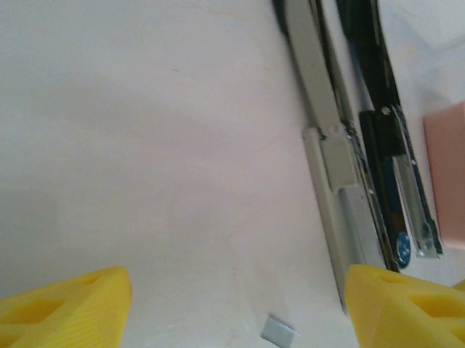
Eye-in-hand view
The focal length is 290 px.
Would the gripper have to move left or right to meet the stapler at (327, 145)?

right

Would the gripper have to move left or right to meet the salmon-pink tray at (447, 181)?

right

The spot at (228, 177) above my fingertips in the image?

yes

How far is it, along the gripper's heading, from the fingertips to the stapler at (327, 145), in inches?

4.8 inches

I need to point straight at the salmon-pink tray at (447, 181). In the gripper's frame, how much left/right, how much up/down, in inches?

9.8 inches right, 3.2 inches down

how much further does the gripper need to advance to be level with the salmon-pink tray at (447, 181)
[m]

0.228 metres

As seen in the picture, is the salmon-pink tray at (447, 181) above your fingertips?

yes

